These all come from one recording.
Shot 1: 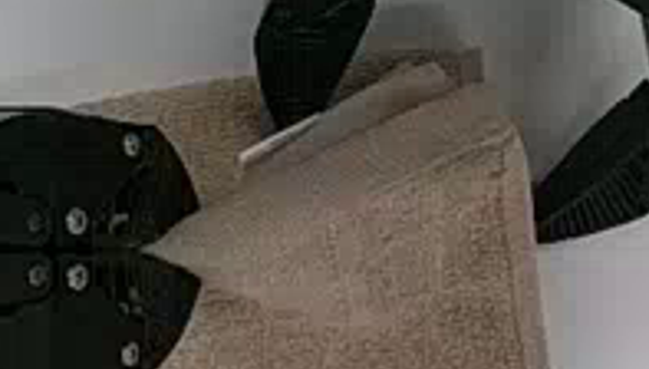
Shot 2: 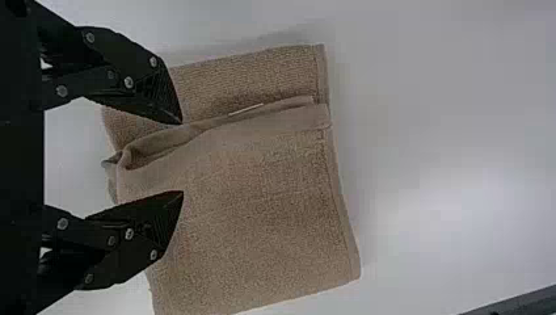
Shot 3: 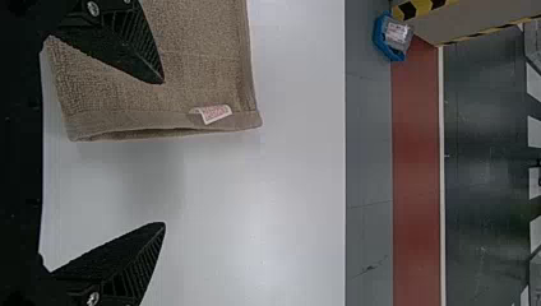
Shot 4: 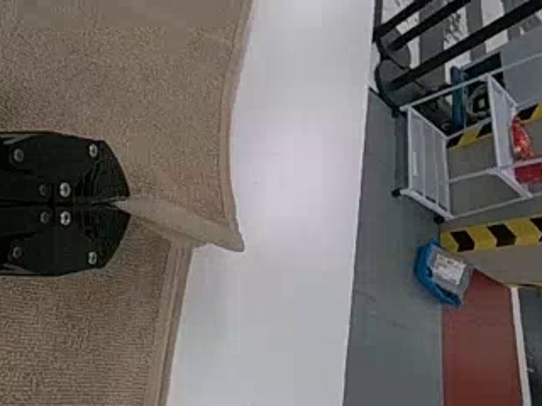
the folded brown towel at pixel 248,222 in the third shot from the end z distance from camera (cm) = 26.2
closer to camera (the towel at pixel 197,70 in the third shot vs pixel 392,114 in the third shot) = towel at pixel 197,70 in the third shot
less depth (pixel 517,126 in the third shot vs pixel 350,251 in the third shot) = pixel 350,251 in the third shot
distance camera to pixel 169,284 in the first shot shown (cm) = 19.7
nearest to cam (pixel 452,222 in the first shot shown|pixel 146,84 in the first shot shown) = pixel 452,222 in the first shot shown
